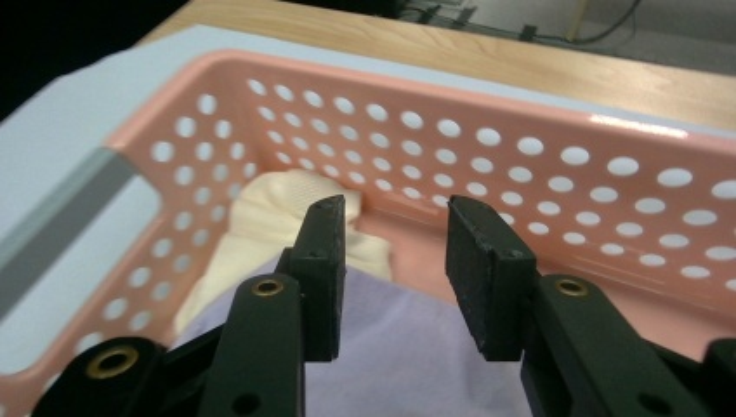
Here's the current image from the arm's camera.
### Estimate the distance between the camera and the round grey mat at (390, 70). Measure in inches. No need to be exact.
The camera can't see the round grey mat from here.

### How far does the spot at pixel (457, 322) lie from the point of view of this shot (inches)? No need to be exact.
As far as I can tell, the spot at pixel (457, 322) is 6in from the camera.

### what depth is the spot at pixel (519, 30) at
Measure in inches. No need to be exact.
The depth of the spot at pixel (519, 30) is 54in.

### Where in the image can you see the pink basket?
(556, 164)

